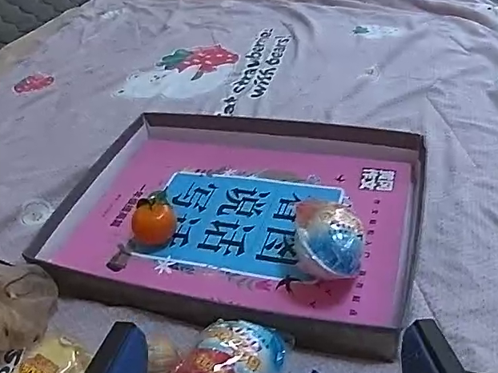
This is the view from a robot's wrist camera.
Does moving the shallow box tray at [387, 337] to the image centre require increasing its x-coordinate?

No

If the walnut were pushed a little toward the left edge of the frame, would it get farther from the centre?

Yes

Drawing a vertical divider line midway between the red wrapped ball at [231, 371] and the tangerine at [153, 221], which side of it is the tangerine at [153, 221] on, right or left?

Left

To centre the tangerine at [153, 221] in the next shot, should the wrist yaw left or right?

Left

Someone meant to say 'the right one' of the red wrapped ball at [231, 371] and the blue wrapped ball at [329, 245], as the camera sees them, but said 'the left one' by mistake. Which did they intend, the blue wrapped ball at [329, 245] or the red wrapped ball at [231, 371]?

The blue wrapped ball

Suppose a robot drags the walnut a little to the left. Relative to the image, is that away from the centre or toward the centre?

Away from the centre

